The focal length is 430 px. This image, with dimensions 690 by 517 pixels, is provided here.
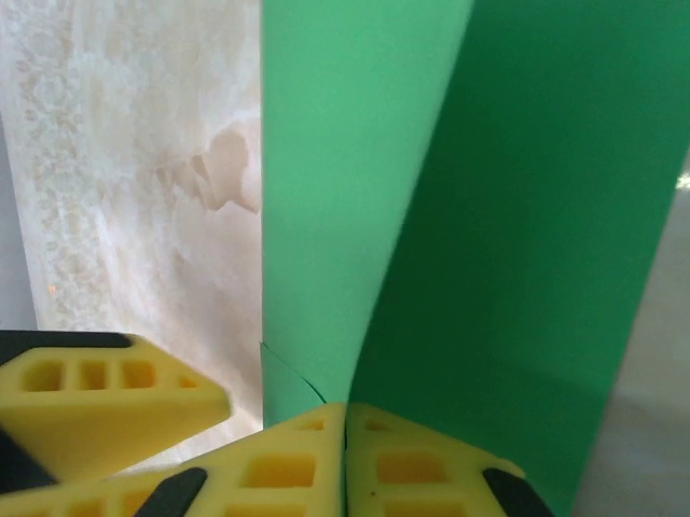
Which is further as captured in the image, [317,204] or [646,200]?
[317,204]

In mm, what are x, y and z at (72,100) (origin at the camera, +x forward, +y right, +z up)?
(260, -169, 101)

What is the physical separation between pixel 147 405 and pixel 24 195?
45.9 centimetres

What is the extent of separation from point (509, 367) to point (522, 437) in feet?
0.045

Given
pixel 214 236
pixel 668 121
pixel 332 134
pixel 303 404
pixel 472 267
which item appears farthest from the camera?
pixel 214 236

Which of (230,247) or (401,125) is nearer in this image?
(401,125)

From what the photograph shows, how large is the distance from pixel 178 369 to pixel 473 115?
10.7cm

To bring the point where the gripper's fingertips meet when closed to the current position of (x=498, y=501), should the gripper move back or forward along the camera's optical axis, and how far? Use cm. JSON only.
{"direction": "back", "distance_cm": 3.8}

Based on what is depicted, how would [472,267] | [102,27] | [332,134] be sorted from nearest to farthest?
1. [472,267]
2. [332,134]
3. [102,27]

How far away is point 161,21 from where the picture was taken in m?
0.159

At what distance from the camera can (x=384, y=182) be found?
93 mm

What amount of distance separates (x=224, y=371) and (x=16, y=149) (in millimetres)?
431

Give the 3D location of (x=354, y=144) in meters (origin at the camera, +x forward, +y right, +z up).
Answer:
(0.098, 0.002, 0.027)

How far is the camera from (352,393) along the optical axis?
11.2cm

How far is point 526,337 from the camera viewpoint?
7.5 cm

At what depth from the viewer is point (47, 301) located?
44.6cm

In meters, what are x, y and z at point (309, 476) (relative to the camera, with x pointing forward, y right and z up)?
(0.070, -0.006, -0.035)

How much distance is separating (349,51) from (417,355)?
7.0 centimetres

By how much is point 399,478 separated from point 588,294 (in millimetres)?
44

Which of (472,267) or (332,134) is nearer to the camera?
(472,267)

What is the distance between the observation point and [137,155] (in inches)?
7.78

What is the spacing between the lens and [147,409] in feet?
0.373

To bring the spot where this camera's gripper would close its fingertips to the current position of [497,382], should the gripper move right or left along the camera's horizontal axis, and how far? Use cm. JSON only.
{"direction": "right", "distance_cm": 2.8}

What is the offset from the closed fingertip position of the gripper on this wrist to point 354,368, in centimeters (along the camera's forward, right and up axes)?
(1.7, 0.2, 0.8)

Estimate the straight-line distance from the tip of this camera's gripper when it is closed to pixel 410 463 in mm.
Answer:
25

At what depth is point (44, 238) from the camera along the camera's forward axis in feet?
1.330

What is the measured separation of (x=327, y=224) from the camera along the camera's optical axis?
0.359 ft
